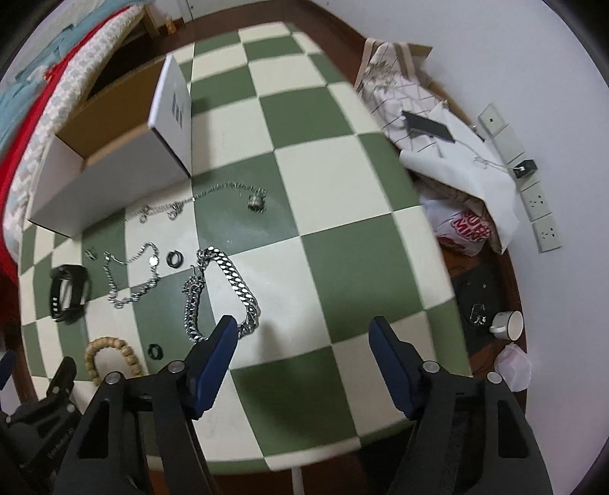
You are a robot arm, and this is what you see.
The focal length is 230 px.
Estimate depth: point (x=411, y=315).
Its depth is about 15.7 cm.

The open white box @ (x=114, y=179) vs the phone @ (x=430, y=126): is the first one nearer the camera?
yes

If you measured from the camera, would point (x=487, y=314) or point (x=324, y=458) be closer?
Point (x=324, y=458) is closer.

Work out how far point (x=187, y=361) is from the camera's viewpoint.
7.7 cm.

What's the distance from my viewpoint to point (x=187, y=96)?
The camera is 17.8 cm from point (x=187, y=96).

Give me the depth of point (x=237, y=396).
Point (x=237, y=396) sits about 14.4 cm away.

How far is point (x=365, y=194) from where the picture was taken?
Its depth is about 17.5 cm.

